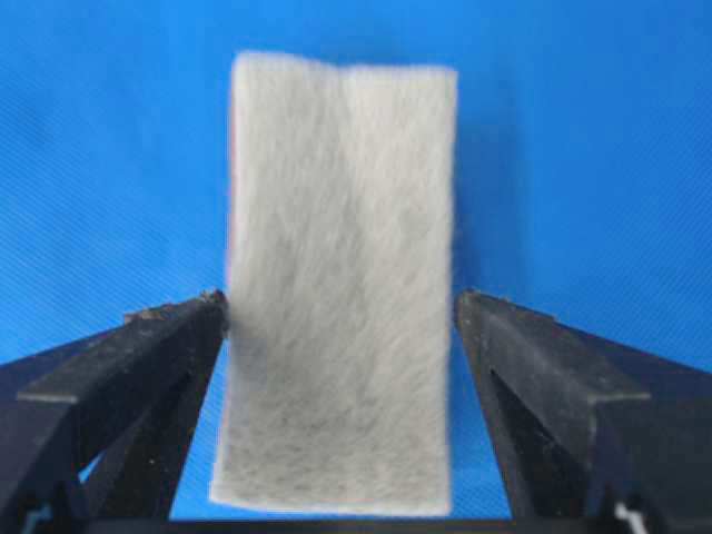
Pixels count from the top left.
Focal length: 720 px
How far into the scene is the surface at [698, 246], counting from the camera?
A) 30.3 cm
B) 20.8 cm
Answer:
B) 20.8 cm
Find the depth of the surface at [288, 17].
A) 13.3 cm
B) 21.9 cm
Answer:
B) 21.9 cm
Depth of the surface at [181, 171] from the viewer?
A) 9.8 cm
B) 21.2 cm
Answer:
B) 21.2 cm
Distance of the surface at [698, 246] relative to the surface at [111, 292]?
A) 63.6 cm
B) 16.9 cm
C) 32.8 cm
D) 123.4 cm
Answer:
B) 16.9 cm
